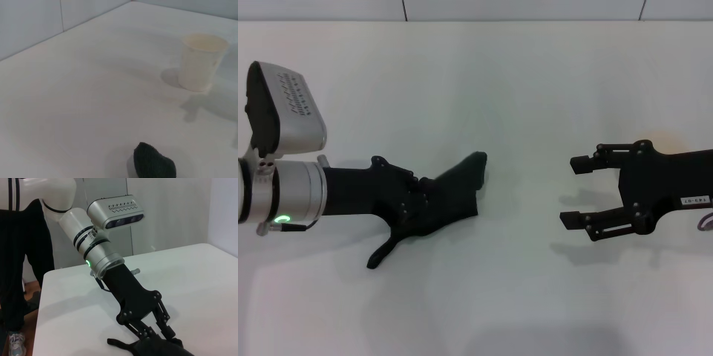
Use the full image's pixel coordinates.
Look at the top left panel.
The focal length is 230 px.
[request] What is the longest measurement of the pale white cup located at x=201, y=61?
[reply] 0.098 m
